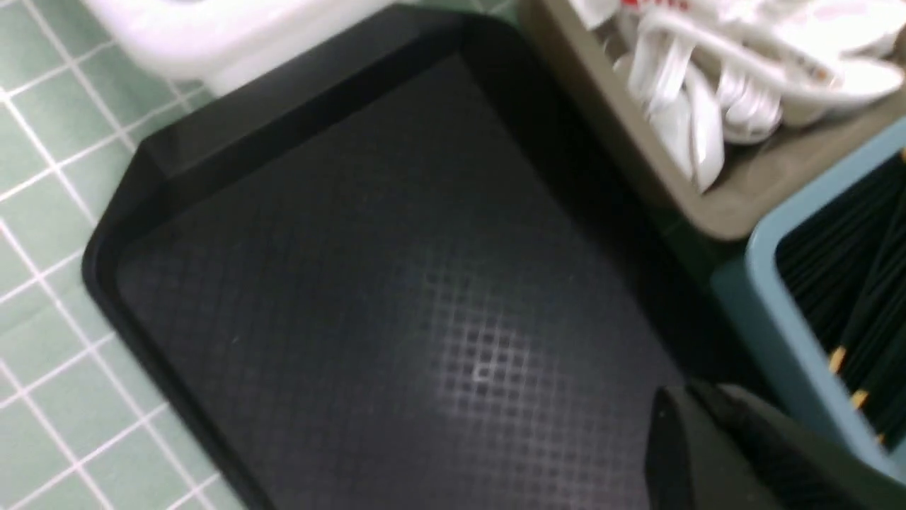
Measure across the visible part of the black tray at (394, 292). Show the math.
Physical size ≈ 30.4 cm
Edge pixels: (213, 457), (612, 165)
Size in the image = √((612 - 213)² + (457 - 165)²) = 494 px
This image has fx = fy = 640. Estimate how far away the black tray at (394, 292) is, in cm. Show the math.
Distance from the camera = focal length × physical size / size in the image = 640 × 30.4 / 494 = 39.4 cm
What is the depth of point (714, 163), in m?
0.41
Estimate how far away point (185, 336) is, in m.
0.36
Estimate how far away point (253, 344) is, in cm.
36.7
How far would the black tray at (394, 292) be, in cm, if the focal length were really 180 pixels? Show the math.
Distance from the camera = focal length × physical size / size in the image = 180 × 30.4 / 494 = 11.1 cm
